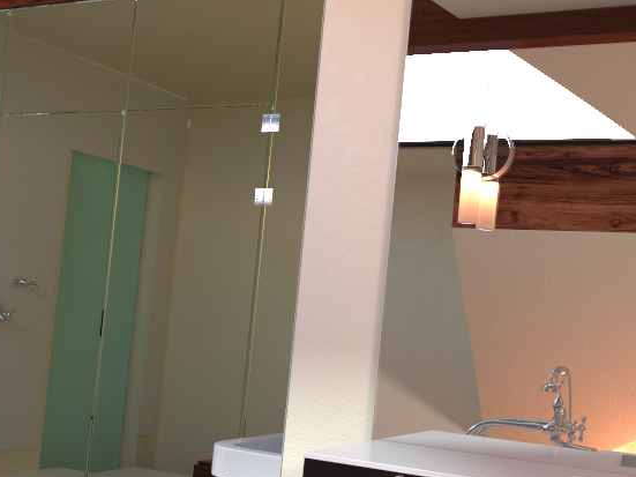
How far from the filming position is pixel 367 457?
6.58ft

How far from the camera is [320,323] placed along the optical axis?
8.01ft

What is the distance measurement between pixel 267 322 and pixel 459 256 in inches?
59.3

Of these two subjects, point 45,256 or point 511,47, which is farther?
point 45,256

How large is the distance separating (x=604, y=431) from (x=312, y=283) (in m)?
0.75

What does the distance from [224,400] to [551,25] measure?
1.99 metres

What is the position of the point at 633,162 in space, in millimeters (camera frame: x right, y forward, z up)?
(647, 2164, 155)

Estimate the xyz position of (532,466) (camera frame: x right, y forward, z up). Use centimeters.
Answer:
(44, 210, -46)

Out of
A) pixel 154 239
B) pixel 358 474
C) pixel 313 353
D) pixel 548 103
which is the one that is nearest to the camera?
pixel 358 474

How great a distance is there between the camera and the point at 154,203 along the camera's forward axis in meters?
3.98

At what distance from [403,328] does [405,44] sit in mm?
670

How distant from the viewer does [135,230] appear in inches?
158

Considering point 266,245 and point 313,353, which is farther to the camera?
point 266,245

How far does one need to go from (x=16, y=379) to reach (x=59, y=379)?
230 millimetres

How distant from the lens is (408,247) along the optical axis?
2354mm

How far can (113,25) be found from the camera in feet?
13.8

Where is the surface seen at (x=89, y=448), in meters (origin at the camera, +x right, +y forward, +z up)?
(-0.91, 4.00, -0.84)

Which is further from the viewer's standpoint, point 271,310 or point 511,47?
point 271,310

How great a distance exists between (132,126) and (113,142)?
106 mm

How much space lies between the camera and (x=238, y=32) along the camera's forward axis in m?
3.92

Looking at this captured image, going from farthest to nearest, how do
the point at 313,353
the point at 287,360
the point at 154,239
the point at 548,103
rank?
the point at 154,239
the point at 287,360
the point at 313,353
the point at 548,103

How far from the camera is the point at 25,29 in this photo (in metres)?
4.42

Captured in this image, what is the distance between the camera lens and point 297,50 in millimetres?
3796
